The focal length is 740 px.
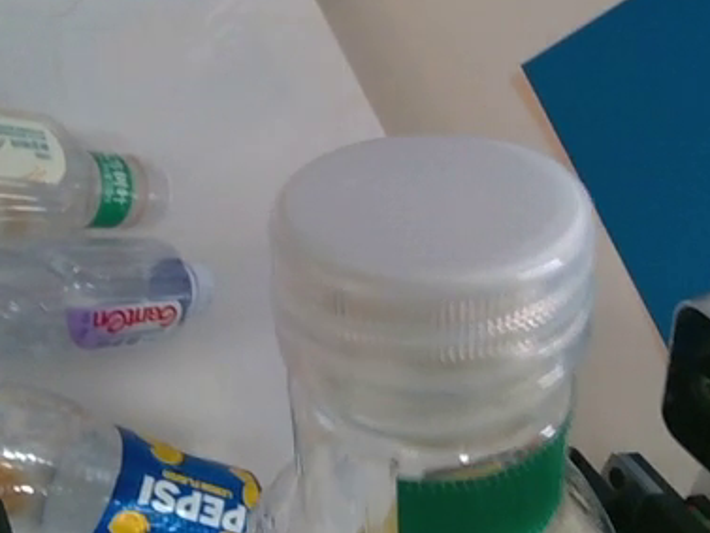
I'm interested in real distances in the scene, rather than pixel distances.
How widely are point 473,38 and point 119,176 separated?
465 millimetres

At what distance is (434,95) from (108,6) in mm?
367

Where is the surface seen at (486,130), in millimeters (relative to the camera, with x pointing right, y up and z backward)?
(133, 137, -743)

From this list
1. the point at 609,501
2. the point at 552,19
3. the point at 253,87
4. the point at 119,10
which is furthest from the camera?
the point at 552,19

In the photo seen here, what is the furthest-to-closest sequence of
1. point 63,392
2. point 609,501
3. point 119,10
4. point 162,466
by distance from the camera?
point 119,10 → point 63,392 → point 162,466 → point 609,501

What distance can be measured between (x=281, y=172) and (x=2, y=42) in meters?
0.21

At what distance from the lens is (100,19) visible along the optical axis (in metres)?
0.48

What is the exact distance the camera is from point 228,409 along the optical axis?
1.403ft

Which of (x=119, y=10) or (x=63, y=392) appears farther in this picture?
(x=119, y=10)

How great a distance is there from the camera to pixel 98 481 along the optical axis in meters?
0.29

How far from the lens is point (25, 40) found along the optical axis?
16.79 inches

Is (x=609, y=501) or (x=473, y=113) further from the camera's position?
(x=473, y=113)

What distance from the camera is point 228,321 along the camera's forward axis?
45.7cm

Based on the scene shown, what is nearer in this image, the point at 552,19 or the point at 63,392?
the point at 63,392

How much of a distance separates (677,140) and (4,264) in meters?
0.57

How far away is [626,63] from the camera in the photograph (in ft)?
2.18

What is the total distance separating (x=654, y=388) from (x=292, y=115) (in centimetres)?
42.9

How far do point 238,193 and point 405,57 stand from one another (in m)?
0.33

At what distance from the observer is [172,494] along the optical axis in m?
0.31

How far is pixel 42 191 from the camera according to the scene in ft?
1.08

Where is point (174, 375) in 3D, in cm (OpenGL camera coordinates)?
(-9.9, -6.0, -40.9)

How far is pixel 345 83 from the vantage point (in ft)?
2.29

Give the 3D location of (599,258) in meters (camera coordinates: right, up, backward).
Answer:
(0.237, 0.007, -0.711)
